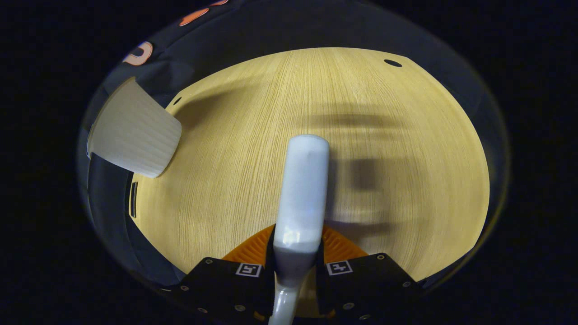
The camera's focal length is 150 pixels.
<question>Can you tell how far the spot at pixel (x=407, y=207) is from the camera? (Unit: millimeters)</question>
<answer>The camera is 118 mm from the spot at pixel (x=407, y=207).</answer>
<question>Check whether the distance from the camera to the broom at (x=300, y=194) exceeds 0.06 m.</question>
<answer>yes</answer>
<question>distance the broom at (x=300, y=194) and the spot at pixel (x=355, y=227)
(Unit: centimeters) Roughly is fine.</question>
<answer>roughly 8 cm</answer>
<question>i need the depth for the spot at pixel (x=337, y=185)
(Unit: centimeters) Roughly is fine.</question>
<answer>Depth: 15 cm.</answer>
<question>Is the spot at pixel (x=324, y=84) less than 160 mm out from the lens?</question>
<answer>no</answer>
